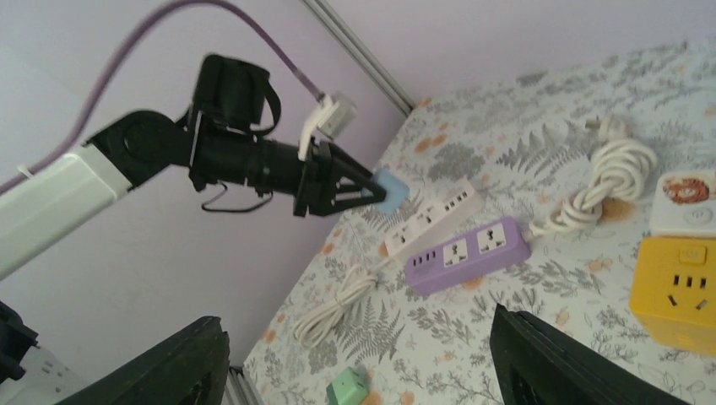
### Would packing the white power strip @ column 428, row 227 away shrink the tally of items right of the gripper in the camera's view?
Yes.

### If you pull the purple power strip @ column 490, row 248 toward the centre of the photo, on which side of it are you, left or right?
Left.

